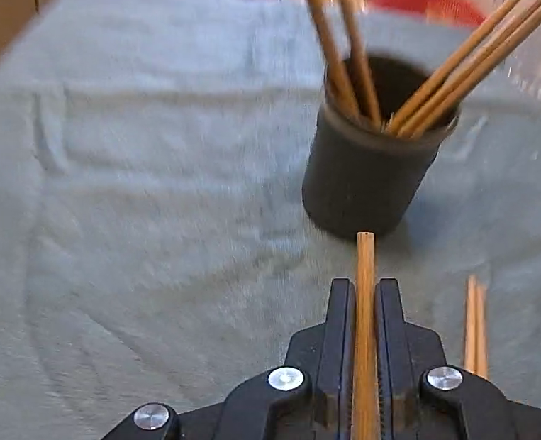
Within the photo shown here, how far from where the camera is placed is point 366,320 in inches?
4.55

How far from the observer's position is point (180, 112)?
1.164 ft

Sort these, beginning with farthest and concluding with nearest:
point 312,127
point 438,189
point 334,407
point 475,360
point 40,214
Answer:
point 312,127 → point 438,189 → point 40,214 → point 475,360 → point 334,407

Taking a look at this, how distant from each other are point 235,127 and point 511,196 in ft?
0.779

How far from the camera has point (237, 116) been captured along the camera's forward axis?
35.7cm

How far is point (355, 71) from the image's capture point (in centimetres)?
24.9

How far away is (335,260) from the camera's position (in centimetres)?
27.8

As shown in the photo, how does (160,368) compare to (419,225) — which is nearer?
(160,368)

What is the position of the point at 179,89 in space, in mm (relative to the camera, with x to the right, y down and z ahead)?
(-84, -113, 373)

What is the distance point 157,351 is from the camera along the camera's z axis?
23.2 centimetres

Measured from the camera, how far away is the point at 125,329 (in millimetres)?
238

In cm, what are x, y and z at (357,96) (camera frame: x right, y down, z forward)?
(5.2, -7.6, 25.8)

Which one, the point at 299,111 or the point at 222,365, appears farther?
the point at 299,111

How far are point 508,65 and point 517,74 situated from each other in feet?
0.065

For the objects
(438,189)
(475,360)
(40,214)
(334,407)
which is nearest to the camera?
(334,407)

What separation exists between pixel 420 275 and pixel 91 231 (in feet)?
0.724

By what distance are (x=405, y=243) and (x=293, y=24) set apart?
0.306m

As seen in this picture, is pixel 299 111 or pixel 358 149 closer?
pixel 358 149

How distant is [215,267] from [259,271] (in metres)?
0.027

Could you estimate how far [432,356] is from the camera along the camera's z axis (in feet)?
0.279

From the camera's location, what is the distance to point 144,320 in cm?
24.3

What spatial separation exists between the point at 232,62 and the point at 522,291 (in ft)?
1.081

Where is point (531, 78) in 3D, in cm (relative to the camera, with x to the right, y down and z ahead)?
(30.6, -16.7, 43.2)
